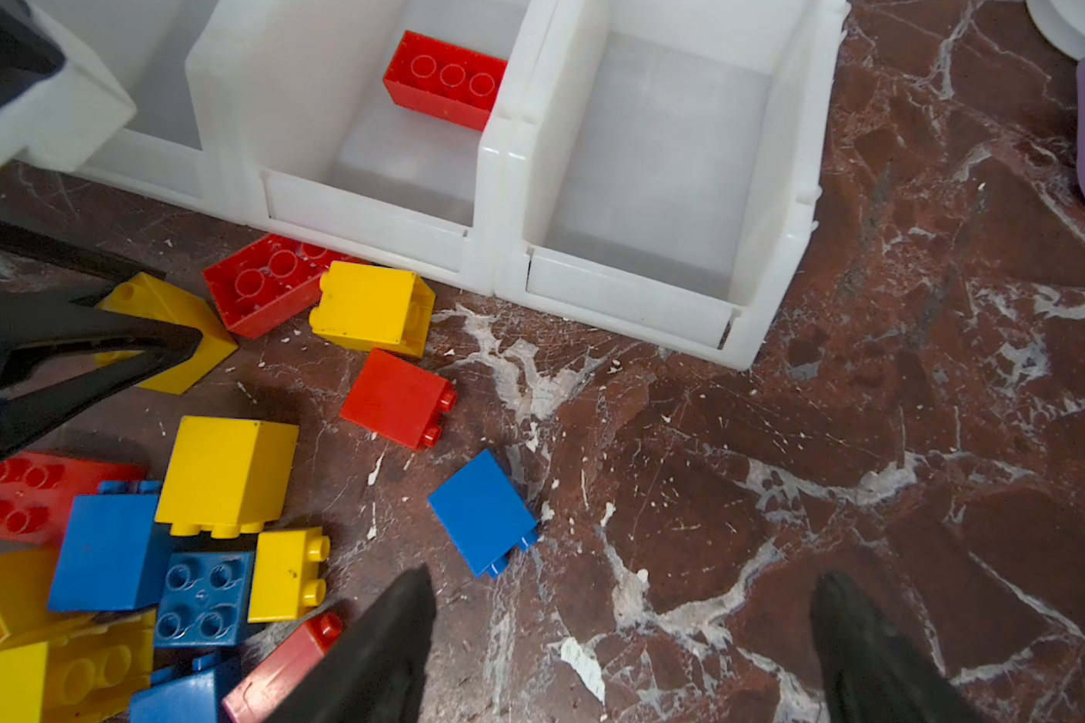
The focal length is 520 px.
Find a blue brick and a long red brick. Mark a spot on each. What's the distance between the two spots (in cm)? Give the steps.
Blue brick: pixel (485, 511), depth ≈ 22.6 cm
Long red brick: pixel (446, 81), depth ≈ 27.6 cm
Offset across the image ≈ 19.7 cm
Depth offset = 27.6 - 22.6 = 5.0 cm
Straight-line distance = sqrt(offset across the image^2 + depth offset^2) = sqrt(19.7^2 + 5.0^2) = 20.3 cm
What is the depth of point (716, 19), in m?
0.28
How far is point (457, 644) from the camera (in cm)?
22.5
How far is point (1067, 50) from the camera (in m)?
0.32
